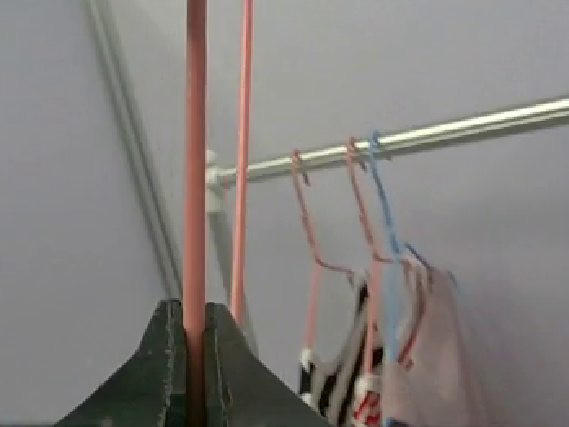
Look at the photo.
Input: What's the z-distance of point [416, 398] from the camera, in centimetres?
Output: approximately 47.1 cm
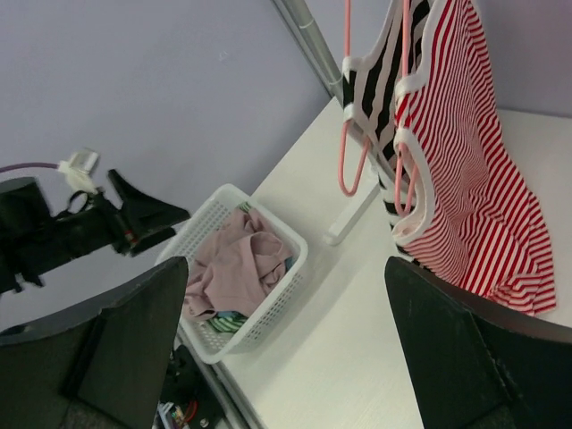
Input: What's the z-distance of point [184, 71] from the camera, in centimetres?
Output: approximately 74.8 cm
